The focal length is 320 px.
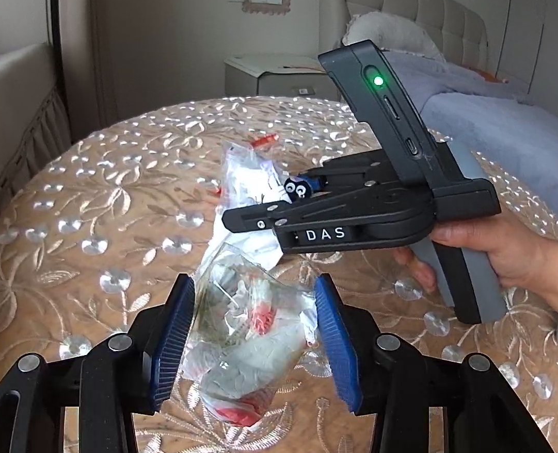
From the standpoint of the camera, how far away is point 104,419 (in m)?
0.048

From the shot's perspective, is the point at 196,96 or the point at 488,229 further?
the point at 196,96

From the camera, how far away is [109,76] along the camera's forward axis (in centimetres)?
99.1

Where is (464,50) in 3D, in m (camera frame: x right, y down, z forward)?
(1.562, -1.390, 1.977)

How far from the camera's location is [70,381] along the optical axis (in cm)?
6.1

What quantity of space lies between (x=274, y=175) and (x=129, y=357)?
0.553ft

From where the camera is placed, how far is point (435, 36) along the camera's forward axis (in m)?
1.761

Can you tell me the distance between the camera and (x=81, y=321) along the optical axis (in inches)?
7.17

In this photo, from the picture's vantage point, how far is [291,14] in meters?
1.387

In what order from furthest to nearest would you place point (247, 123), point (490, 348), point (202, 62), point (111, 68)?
point (202, 62) → point (111, 68) → point (247, 123) → point (490, 348)

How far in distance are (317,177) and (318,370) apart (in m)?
0.140

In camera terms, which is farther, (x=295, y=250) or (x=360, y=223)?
(x=295, y=250)

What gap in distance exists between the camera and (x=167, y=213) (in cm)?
28.3

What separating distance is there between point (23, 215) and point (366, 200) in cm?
31.7

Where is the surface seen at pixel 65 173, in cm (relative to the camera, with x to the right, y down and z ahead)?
(-25.1, -6.0, 31.1)

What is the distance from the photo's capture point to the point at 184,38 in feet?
4.043

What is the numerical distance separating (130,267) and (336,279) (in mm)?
162

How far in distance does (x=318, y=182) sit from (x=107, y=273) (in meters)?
0.178

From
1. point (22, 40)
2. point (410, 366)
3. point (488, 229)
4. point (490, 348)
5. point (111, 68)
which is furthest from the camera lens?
point (111, 68)

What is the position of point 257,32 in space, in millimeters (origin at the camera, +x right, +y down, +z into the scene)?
(-90, -972, 1376)

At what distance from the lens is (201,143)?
399 millimetres

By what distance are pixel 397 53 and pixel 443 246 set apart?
60.63 inches

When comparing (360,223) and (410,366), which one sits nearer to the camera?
(410,366)
